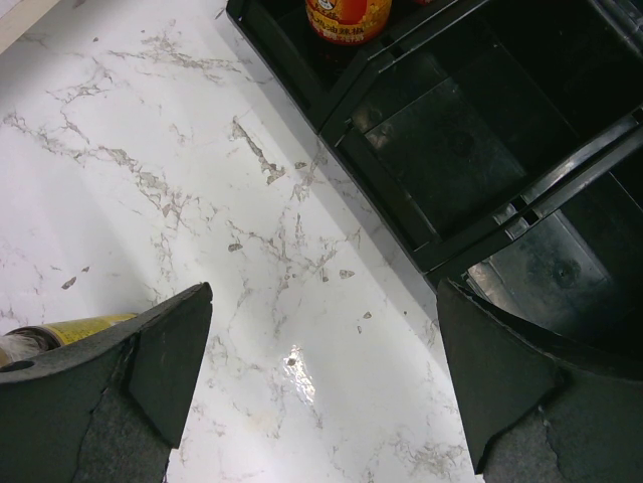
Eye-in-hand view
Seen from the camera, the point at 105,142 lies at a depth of 0.310 m.
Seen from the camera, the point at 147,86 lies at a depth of 0.316 m.
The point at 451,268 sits 0.242 m from the camera.
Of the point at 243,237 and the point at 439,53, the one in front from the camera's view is the point at 439,53.
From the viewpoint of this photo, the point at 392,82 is 0.251 m away.
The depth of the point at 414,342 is 0.283 m.
